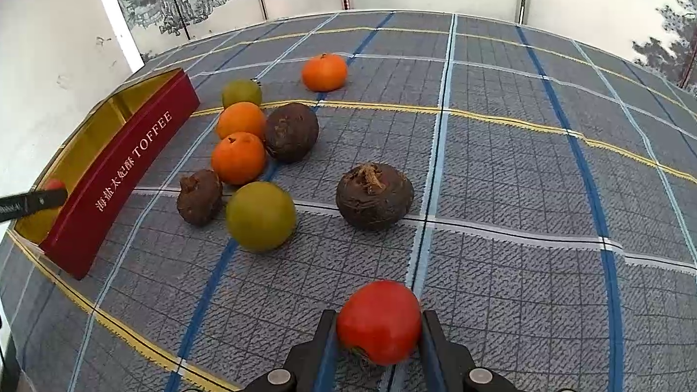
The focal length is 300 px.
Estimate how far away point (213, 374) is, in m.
0.12
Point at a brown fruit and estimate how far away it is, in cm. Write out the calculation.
Location: (373, 195)
Endpoints: (336, 193), (412, 199)
Span in pixels = sqrt((412 - 336)**2 + (199 - 193)**2) = 76 px
Real span ~ 3.8 cm
Depth = focal length * real span / span in pixels = 300 * 3.8 / 76 = 15.0 cm
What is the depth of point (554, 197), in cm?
16.0
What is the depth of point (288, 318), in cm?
13.4
